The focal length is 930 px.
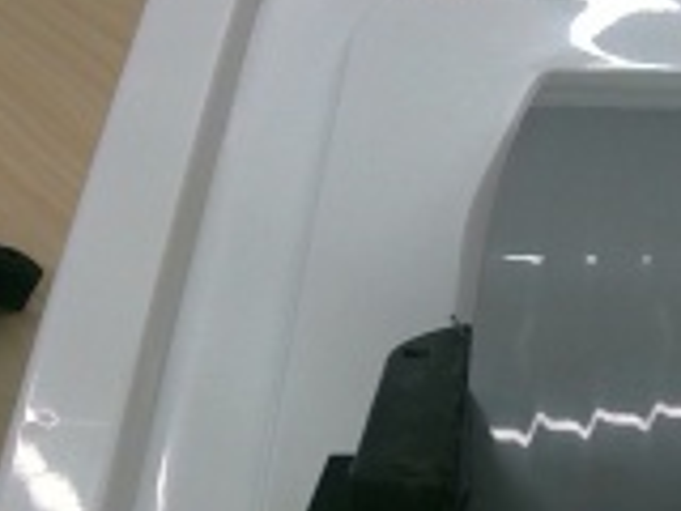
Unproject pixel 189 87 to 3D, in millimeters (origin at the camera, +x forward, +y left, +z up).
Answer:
(158, 23, 27)

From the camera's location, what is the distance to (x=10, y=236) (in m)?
0.38

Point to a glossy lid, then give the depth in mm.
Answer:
[304,155], 157 mm

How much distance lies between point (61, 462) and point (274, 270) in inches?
1.70

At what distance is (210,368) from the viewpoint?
0.13 m

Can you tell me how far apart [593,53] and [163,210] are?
7.7 centimetres

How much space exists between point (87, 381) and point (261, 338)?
0.02m

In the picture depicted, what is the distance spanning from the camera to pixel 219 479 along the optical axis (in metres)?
0.12

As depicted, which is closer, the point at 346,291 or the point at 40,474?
the point at 40,474

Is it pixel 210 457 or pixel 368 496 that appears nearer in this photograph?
pixel 368 496

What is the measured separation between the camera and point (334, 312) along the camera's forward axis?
0.445ft

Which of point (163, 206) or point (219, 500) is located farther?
point (163, 206)

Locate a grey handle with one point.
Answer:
(602, 219)

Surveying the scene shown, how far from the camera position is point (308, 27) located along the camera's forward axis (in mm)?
172

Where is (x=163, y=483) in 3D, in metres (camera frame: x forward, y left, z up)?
(0.116, 0.021, -0.028)

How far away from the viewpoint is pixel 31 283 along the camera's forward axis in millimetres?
351

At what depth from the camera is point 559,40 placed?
0.16 meters

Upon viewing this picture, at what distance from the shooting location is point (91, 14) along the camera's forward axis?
0.48 metres

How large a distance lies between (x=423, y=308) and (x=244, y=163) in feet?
0.14
